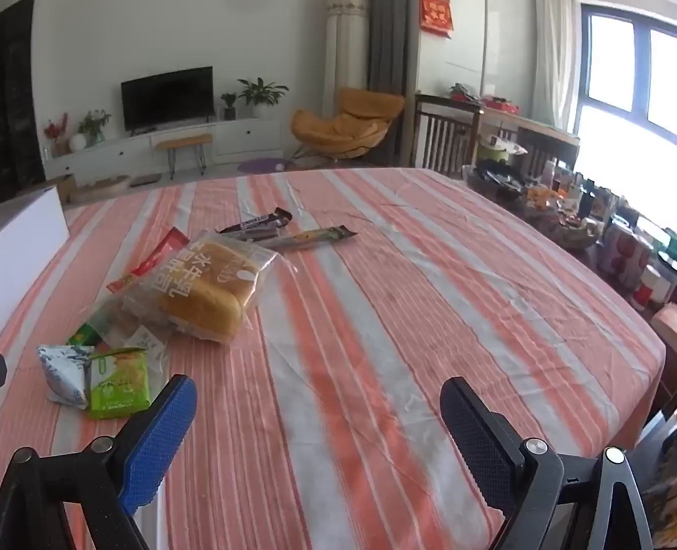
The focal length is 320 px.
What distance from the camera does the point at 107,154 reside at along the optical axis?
2138 mm

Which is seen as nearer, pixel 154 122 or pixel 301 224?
pixel 301 224

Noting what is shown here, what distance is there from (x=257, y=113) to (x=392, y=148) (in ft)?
4.159

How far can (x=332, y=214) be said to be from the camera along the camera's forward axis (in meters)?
0.495

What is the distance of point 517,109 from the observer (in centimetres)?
229.7

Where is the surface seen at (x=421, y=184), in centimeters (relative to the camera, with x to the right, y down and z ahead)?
(18.7, -20.1, 67.4)

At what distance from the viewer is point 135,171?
231.8cm

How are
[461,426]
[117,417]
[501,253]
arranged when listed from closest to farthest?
[461,426]
[117,417]
[501,253]

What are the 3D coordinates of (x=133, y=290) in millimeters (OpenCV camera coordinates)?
(-165, 11, 218)

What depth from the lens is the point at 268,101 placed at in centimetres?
253.7

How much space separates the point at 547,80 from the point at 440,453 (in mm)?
3448

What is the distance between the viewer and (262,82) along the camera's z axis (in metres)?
2.464

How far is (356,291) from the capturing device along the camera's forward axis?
0.331 metres

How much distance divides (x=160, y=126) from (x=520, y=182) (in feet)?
9.354

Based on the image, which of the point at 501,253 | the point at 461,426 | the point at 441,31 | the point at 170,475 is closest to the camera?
the point at 461,426

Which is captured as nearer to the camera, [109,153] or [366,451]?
[366,451]

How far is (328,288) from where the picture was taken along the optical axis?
1.090ft

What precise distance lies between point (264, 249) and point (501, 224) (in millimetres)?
457

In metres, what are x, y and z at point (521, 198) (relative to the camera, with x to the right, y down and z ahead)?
(0.495, -0.210, 0.739)

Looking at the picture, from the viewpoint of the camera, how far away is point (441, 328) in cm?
29.1

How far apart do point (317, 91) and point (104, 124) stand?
2.050m

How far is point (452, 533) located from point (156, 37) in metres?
3.340

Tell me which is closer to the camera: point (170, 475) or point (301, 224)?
point (170, 475)
